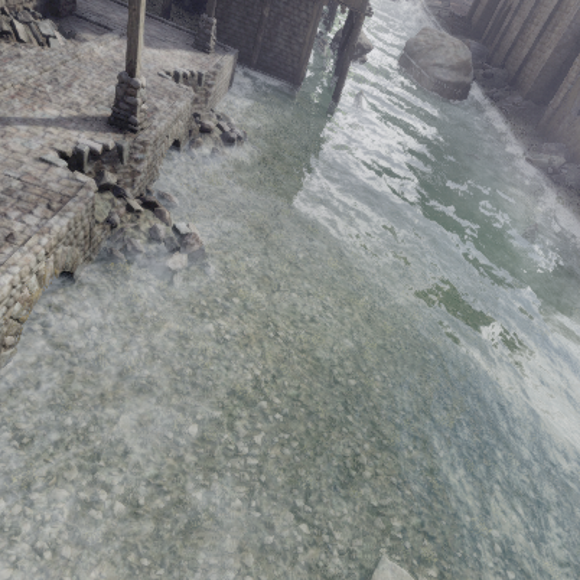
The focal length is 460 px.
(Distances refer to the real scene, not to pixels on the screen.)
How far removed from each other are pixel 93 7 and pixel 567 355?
23.1 meters

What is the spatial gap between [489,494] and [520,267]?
1342 cm

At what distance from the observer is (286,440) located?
369 inches

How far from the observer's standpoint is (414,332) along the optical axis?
14230 millimetres

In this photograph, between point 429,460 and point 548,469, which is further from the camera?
point 548,469

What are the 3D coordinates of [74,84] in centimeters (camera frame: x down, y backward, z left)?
(-578, -1468, 619)

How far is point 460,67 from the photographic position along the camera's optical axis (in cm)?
4154

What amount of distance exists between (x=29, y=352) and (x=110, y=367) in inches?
55.9

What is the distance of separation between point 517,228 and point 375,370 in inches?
645

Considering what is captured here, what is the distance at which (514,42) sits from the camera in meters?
47.7

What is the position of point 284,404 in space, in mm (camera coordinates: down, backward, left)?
(2624, -10181, 105)

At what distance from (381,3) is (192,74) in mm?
56920

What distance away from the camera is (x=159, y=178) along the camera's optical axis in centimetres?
1534

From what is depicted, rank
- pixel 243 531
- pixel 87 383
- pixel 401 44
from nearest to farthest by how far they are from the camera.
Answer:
pixel 243 531, pixel 87 383, pixel 401 44

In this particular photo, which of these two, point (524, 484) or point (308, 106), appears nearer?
point (524, 484)

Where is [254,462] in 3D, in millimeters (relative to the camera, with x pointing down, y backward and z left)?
(3422, -8750, 694)

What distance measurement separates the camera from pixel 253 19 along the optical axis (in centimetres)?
2614

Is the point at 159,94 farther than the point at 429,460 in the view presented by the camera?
Yes

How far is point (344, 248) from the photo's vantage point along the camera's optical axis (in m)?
16.7

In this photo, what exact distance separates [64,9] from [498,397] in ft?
66.2

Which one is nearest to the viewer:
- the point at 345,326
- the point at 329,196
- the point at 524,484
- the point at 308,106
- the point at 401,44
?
the point at 524,484

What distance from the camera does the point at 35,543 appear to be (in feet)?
21.0

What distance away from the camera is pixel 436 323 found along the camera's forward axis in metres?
15.0
